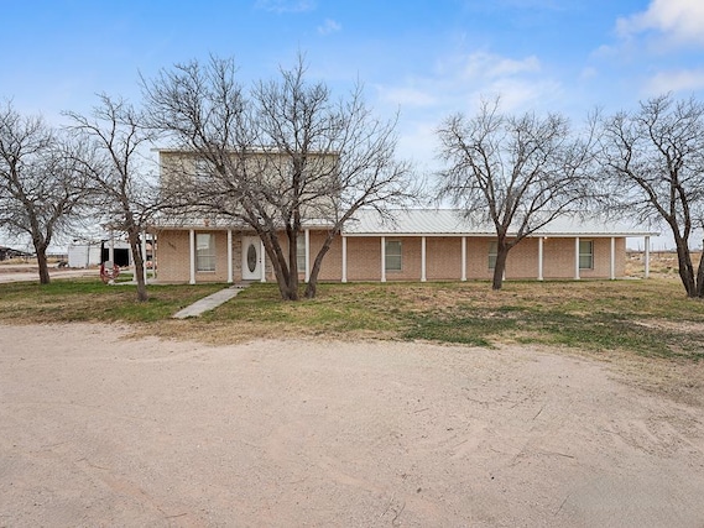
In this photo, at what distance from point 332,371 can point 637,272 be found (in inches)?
1133

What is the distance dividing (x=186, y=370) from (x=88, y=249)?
4059cm

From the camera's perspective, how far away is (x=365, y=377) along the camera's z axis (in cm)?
553

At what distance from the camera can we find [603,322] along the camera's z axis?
959 cm

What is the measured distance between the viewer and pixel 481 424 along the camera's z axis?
160 inches

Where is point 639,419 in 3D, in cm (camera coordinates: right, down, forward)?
(267, 145, 412)

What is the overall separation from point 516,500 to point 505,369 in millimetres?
3246

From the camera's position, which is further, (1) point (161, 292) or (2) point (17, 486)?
(1) point (161, 292)

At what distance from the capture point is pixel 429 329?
882cm

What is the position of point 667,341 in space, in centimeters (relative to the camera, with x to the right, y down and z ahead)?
(539, 133, 756)

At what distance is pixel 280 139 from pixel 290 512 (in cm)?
1144

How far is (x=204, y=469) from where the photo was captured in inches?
128

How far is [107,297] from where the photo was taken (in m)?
14.8

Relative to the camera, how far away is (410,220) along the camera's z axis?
23098 millimetres

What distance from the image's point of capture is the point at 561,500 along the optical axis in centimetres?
282

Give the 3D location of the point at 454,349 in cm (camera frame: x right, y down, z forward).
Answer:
(163, 136, 710)

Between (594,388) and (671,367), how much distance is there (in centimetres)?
173

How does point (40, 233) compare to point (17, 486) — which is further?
point (40, 233)

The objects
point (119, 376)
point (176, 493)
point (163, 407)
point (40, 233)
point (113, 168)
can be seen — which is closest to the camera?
point (176, 493)

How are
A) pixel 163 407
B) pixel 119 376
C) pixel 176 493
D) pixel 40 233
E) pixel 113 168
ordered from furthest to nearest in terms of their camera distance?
1. pixel 40 233
2. pixel 113 168
3. pixel 119 376
4. pixel 163 407
5. pixel 176 493

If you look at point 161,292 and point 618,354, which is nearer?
point 618,354

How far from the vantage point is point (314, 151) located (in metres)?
13.3

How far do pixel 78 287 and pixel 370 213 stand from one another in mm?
13635
